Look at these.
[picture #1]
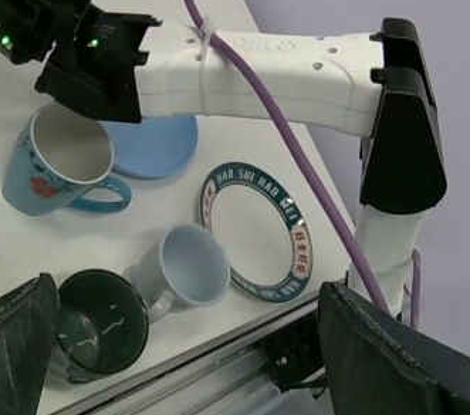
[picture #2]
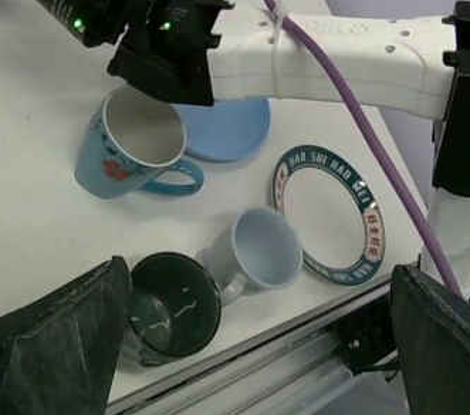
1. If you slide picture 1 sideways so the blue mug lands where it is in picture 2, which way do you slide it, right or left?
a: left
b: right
b
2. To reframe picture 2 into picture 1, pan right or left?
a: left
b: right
b
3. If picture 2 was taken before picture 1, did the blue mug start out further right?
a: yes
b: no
a
